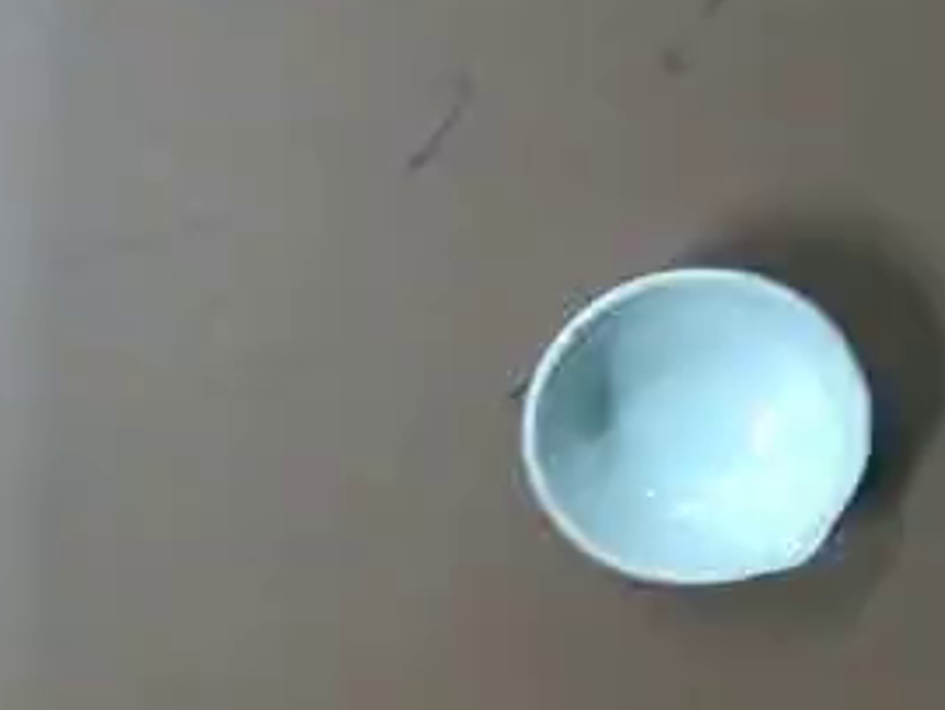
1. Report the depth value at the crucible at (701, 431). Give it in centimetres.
28.2 centimetres, roughly.
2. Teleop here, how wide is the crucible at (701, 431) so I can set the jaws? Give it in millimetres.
Probably around 67 millimetres.
